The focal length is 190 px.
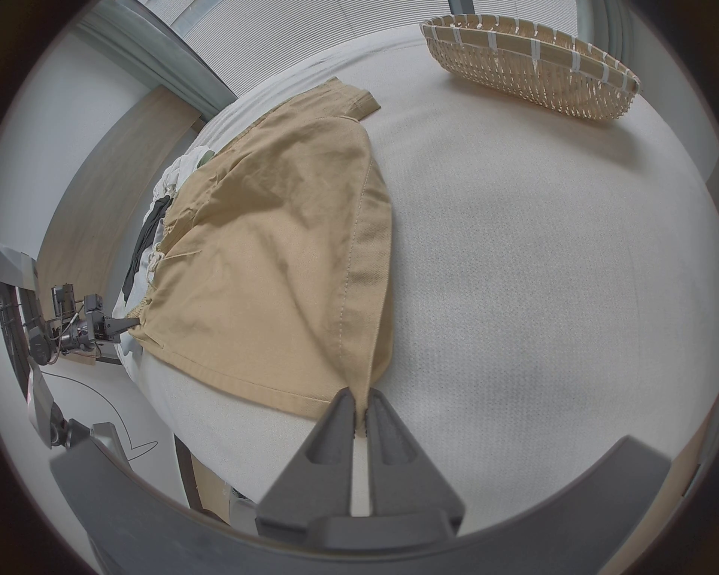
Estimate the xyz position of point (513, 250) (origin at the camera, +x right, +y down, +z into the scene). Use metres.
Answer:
(0.086, -0.021, 0.089)

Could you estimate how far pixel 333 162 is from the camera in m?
0.135

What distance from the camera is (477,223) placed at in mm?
100

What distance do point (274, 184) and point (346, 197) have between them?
0.349 ft

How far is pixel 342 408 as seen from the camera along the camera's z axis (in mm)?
72

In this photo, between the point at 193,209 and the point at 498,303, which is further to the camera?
the point at 193,209

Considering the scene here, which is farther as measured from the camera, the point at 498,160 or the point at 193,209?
the point at 193,209

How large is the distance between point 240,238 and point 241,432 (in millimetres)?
194

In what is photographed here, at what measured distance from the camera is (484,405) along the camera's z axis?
0.254ft

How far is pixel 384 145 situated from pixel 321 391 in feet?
0.641

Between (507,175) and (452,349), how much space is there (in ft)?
0.386

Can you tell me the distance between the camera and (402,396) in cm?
9.5

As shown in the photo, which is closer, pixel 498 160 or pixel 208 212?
pixel 498 160

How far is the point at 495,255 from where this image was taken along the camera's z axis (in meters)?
0.093

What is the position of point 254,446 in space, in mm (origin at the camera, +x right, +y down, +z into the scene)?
(-85, 129, 118)

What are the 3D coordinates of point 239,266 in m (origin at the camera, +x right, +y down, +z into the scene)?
(-0.121, -0.022, 0.178)

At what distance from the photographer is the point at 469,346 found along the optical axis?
0.289 feet

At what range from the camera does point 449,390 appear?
87 millimetres

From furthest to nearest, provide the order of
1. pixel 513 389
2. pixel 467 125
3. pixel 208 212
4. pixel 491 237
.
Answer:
pixel 208 212 > pixel 467 125 > pixel 491 237 > pixel 513 389

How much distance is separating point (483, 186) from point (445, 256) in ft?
0.185

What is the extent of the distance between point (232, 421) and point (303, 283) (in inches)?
5.60

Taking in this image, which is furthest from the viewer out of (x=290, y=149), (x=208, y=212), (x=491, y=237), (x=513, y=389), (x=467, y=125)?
(x=208, y=212)

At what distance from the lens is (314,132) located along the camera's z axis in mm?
144
